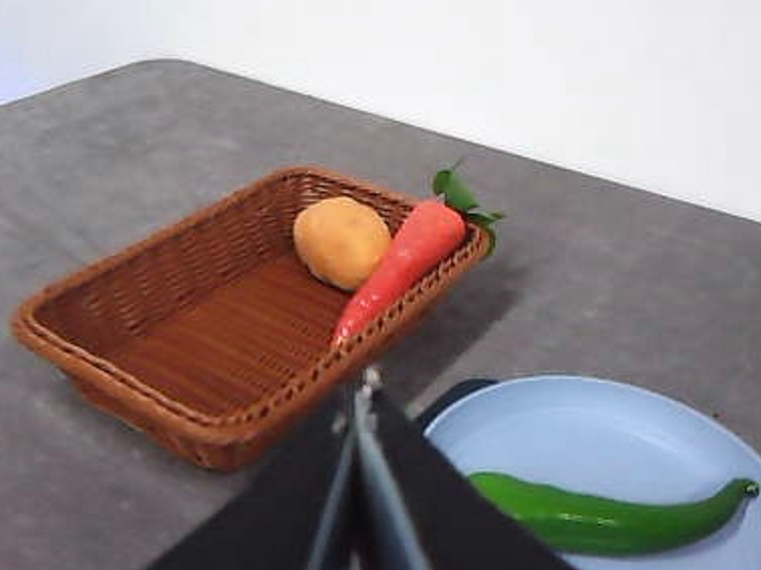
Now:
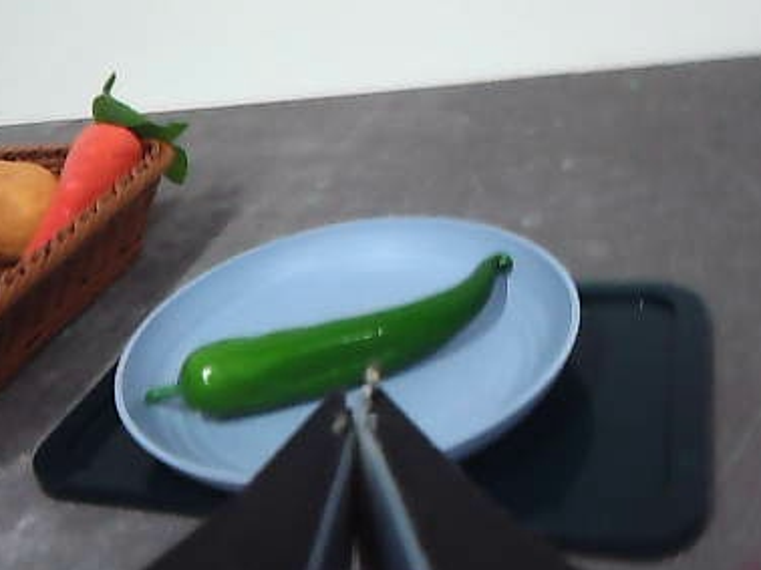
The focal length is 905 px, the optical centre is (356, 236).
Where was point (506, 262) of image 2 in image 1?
[753, 489]
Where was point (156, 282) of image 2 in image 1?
[441, 350]
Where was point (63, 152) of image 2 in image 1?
[399, 207]
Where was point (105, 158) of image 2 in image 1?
[436, 237]
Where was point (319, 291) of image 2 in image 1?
[579, 434]
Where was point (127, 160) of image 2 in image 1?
[452, 243]
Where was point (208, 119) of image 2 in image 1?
[511, 170]
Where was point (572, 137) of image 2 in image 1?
out of view
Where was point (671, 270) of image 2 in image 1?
out of view
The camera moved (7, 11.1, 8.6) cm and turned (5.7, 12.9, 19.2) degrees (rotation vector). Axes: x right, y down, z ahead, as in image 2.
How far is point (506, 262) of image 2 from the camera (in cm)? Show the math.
Same point in image 1: (753, 489)
Lens distortion: small
Corrected for the turn = (753, 489) rotated by (-5.7, -12.9, -19.2) degrees = (609, 457)
Parallax in y = 457 - 262 = 195 px
Pixels from centre = 457 - 236 = 221 px
Depth = (focal length · move down - pixels from centre · move ahead) / parallax = (905 · 11.1 - 221 · 8.6) / 195 = (10045.5 - 1900.6) / 195 = 8144.9 / 195 = 41.8 cm
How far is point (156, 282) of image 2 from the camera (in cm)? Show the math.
Same point in image 1: (441, 350)
Lens distortion: small
Corrected for the turn = (441, 350) rotated by (-5.7, -12.9, -19.2) degrees = (288, 441)
Parallax in y = 441 - 282 = 159 px
Pixels from centre = 441 - 236 = 205 px
Depth = (focal length · move down - pixels from centre · move ahead) / parallax = (905 · 11.1 - 205 · 8.6) / 159 = (10045.5 - 1763) / 159 = 8282.5 / 159 = 52.1 cm
